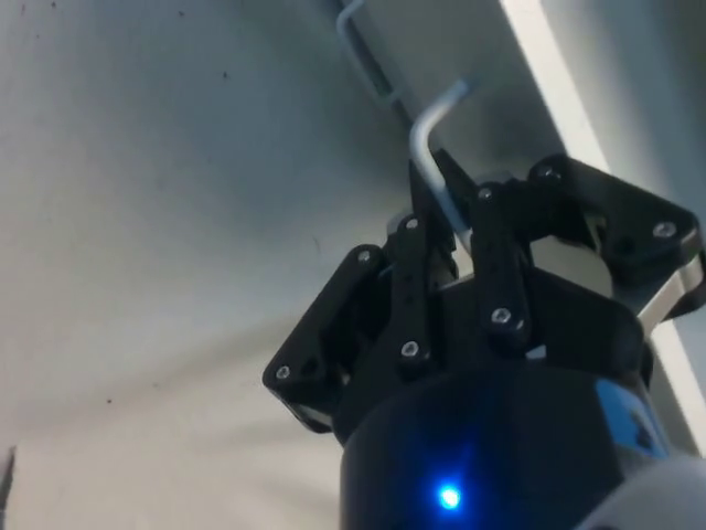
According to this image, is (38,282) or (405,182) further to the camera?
(405,182)

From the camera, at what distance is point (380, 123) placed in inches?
20.87

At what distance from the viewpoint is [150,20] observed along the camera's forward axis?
0.444m

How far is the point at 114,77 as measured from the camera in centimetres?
44.3

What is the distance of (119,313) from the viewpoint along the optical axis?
0.485 meters

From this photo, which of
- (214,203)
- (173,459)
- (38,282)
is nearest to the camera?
(38,282)

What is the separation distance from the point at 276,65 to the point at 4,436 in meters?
0.325

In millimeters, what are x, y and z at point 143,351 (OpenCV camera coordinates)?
(-157, 55, 500)

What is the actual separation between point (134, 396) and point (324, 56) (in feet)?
0.952

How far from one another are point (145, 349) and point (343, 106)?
0.774 feet

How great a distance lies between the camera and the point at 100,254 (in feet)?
1.538

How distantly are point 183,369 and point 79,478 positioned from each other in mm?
109

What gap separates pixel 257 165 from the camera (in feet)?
1.636

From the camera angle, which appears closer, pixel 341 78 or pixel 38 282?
pixel 38 282

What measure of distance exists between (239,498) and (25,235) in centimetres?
27.4

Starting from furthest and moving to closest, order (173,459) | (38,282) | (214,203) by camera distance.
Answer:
1. (173,459)
2. (214,203)
3. (38,282)

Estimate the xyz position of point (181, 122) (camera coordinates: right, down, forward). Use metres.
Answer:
(-0.121, -0.108, 0.468)

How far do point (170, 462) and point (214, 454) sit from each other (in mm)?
35

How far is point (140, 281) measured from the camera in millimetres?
485

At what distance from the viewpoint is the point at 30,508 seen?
0.494 meters

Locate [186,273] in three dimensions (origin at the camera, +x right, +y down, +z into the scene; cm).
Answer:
(-12.5, -0.3, 49.8)

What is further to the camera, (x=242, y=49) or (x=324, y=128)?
(x=324, y=128)

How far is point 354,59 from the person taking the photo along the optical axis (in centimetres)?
49.4
